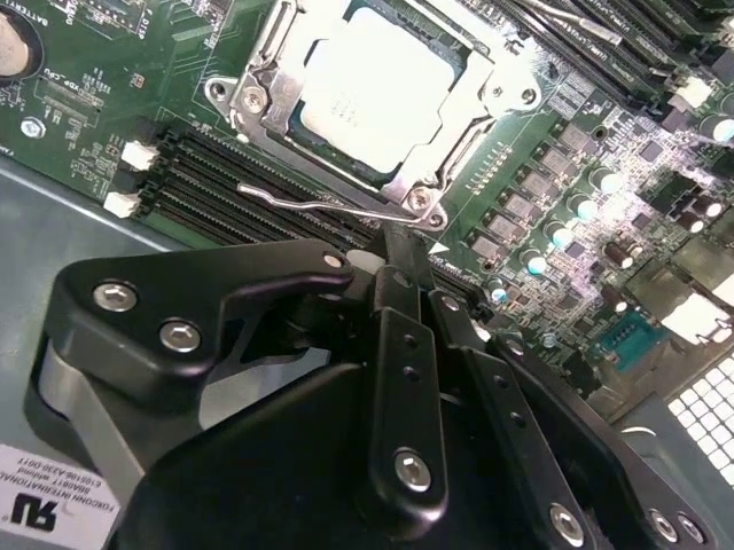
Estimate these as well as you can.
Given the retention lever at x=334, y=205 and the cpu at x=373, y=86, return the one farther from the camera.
retention lever
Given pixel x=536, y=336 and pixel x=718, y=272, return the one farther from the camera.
pixel x=536, y=336
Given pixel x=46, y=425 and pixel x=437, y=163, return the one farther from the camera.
pixel x=437, y=163
